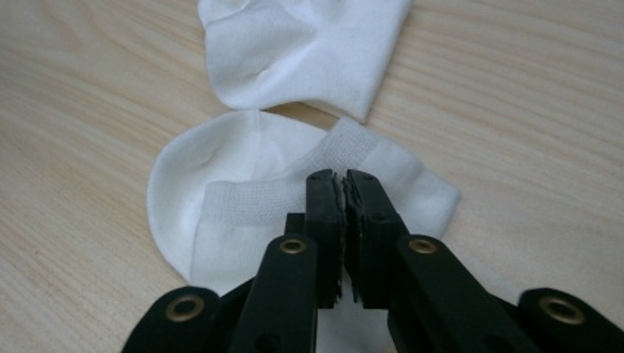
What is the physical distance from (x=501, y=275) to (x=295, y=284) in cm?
8.9

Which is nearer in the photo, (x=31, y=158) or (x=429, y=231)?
(x=429, y=231)

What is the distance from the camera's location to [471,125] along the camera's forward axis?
0.453ft

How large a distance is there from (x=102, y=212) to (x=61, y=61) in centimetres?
9.8

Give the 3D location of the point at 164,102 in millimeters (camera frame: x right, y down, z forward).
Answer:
(-71, -36, 154)

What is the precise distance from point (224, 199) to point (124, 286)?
2.38 inches

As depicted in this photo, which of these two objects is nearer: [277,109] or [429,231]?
[429,231]

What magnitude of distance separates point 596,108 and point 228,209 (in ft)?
0.522

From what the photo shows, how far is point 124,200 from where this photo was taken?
13.3 centimetres

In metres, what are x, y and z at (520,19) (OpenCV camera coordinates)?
(0.106, -0.080, 0.162)

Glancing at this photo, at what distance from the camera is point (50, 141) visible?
5.85 inches

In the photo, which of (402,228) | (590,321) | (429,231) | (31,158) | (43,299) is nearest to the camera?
(590,321)

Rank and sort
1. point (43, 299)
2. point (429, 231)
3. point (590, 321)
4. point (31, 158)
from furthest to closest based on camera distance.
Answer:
point (31, 158) → point (43, 299) → point (429, 231) → point (590, 321)

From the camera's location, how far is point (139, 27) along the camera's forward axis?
178mm

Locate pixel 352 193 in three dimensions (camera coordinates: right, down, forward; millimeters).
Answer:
(11, 5, 88)

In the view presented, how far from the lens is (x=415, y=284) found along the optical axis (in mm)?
59

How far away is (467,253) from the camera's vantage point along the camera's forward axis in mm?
116

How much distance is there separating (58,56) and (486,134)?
220mm

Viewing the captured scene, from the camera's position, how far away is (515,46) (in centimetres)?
15.5

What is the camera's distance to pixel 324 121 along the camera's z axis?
143 mm

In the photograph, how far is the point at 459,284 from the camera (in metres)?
0.058

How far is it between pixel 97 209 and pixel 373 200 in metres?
0.117

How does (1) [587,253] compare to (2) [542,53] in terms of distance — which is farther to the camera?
(2) [542,53]
